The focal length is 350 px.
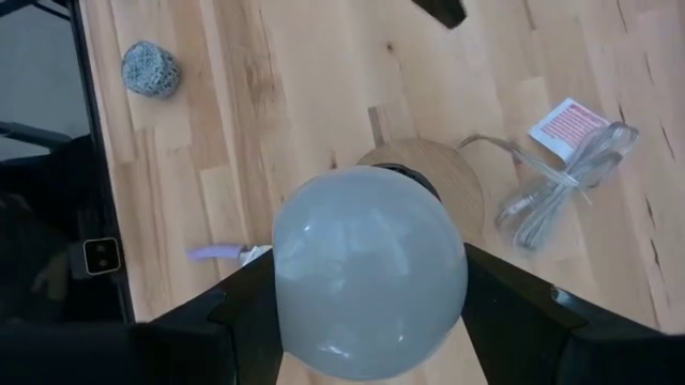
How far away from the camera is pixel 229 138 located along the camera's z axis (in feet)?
1.394

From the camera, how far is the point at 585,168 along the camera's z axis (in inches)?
12.65

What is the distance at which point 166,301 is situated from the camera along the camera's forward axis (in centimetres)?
44.8

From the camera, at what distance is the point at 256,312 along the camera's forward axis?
0.067 m

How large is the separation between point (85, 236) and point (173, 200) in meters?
0.114

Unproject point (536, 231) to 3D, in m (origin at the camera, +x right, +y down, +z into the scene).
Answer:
(0.185, 0.037, 0.332)

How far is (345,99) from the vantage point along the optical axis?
38.7 centimetres

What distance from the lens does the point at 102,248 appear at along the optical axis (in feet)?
1.436

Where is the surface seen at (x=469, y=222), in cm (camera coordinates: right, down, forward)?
(12.7, 3.0, 35.3)

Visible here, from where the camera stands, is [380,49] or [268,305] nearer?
[268,305]

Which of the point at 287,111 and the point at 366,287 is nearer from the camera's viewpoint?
the point at 366,287

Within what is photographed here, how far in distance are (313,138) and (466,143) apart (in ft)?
0.546

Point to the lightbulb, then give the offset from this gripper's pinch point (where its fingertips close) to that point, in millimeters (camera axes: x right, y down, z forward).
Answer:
[368, 272], offset (-5, -1, -31)

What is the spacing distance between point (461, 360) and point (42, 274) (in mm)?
698

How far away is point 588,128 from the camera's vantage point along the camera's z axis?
32.3 centimetres

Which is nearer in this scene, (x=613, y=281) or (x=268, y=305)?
(x=268, y=305)

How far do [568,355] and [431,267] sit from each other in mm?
31

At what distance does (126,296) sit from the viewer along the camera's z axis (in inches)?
18.25
